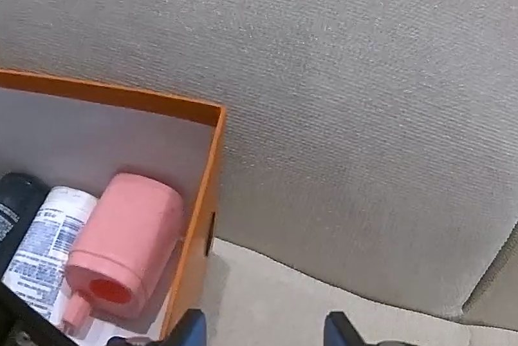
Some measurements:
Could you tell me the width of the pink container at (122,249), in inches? Maybe 2.0 in.
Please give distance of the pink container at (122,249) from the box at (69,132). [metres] The distance is about 0.079 m.
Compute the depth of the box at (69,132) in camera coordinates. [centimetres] 26.6 cm.
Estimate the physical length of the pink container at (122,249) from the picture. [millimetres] About 83 mm.
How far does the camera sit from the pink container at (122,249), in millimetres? I'd estimate 248 mm.
